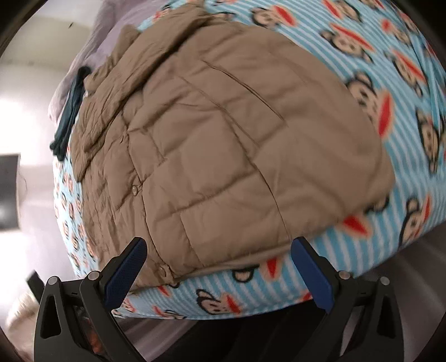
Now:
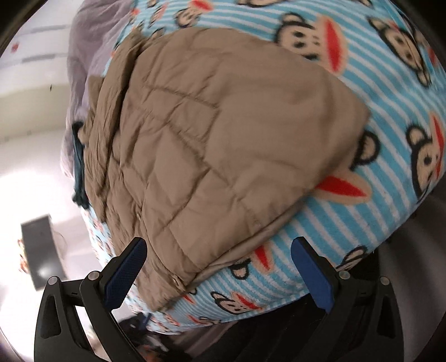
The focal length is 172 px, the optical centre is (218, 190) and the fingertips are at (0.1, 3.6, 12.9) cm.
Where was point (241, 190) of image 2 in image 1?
[284, 203]
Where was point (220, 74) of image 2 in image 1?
[300, 94]
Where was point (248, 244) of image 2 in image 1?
[270, 252]
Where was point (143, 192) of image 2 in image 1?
[152, 167]
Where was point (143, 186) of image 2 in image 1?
[156, 161]
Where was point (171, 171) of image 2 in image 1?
[207, 158]
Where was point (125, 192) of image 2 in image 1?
[127, 159]
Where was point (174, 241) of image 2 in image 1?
[182, 230]
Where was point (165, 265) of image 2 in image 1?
[160, 254]
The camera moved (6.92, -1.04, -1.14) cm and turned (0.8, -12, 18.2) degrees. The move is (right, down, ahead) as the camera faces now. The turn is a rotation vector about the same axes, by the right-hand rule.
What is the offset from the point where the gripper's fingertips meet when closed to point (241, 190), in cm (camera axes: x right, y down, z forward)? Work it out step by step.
In image 1: (284, 203)
Lens distortion: small
With the camera's turn undone = (284, 203) rotated by (-0.8, 12, -18.2) degrees = (330, 177)
Shift in x = 330 − 241 = 89 px
Pixels from centre = 330 − 218 = 112 px
Depth = (focal length × move right − pixels from centre × move ahead) / shift = (172 × 6.92 − 112 × (-1.14)) / 89 = (1190.24 − (-127.68)) / 89 = 1317.92 / 89 = 14.8 cm
Right of the camera = (x − centre x) × depth / focal length = (241 − 218) × 14.8 / 172 = 2.0 cm
Down from the camera = (y − centre y) × depth / focal length = (190 − 190) × 14.8 / 172 = 0.0 cm
From the fingertips = (right, down, depth) − fingertips = (2.0, 0.0, 14.8) − (0.1, 3.6, 12.9) = (1.9, -3.6, 1.9) cm
Would closing now pinch that exact spot? no
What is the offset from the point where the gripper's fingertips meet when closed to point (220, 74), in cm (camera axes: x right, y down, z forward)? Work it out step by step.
In image 1: (300, 94)
Lens distortion: too large to triangulate
Depth ≈ 13.0 cm
Right of the camera ≈ 0.2 cm
Down from the camera ≈ -10.5 cm
From the fingertips = (right, down, depth) − fingertips = (0.2, -10.5, 13.0) − (0.1, 3.6, 12.9) = (0.1, -14.1, 0.1) cm
Would closing now pinch that exact spot? no
